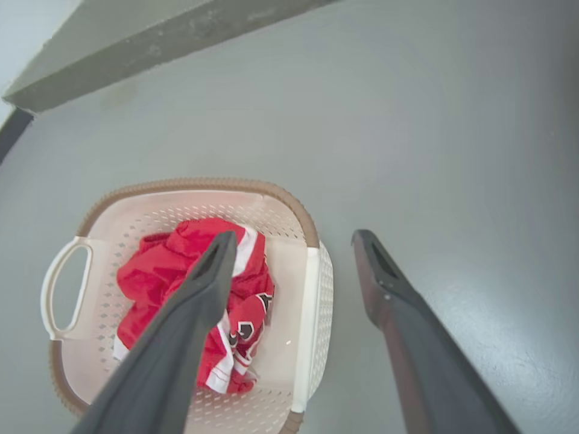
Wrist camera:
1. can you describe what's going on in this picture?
a gripper's two dark fingers are held over a white laundry basket with some crumpled red and white fabric inside, on a plain gray surface.
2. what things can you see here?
a white basket with a tan rim, red and white fabric, and two dark gripper fingers.
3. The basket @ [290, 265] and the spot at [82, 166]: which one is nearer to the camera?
basket @ [290, 265]
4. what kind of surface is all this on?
a smooth gray surface, probably a floor
